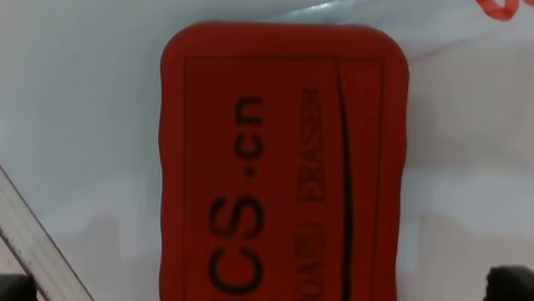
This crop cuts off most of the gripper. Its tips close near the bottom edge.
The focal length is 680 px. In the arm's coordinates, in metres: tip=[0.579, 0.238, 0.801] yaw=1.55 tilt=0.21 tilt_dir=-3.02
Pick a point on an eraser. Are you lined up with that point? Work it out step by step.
Eraser: pixel (283, 204)
Spot straight below the gripper: (258, 225)
Offset right in the picture ~ 0.006 m
Offset up in the picture ~ 0.005 m
Picture right, in the arm's axes = (cos(yaw), sin(yaw)) = (cos(1.55), sin(1.55)) = (0.021, 1.000)
Picture up, in the arm's axes = (-sin(yaw), cos(yaw)) = (-1.000, 0.021)
Move = offset right * picture right + offset up * picture up = 0.006 * (0.021, 1.000) + 0.005 * (-1.000, 0.021) = (-0.005, 0.006) m
Goal = tip + move = (0.579, 0.238) + (-0.005, 0.006) = (0.574, 0.244) m
Length of the move = sqrt((-0.005)**2 + 0.006**2) = 0.008 m
Lined up (within 0.02 m)? 0.008 < 0.02, so yes
